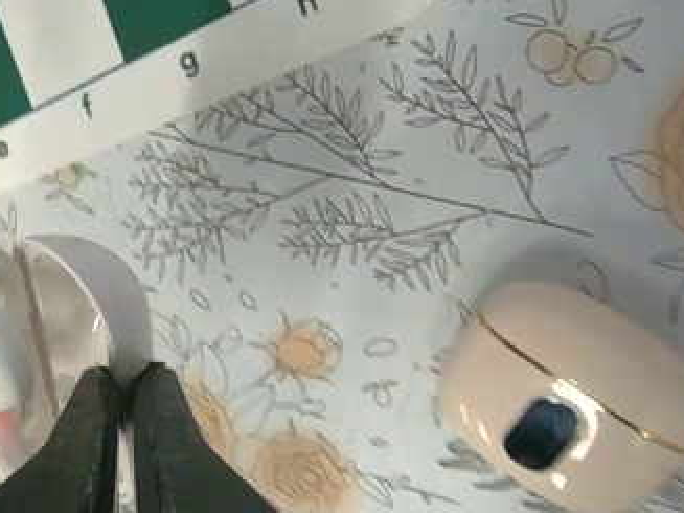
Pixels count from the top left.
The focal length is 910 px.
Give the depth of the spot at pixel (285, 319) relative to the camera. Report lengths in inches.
~10.2 inches
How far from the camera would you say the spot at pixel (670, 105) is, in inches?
~8.5 inches
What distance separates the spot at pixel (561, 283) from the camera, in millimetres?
~232 millimetres
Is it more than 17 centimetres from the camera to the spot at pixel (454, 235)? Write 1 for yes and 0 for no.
1
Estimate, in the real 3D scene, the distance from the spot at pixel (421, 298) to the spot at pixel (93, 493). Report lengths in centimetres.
~16.1 centimetres
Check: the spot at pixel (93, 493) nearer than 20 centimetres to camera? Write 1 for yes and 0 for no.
1
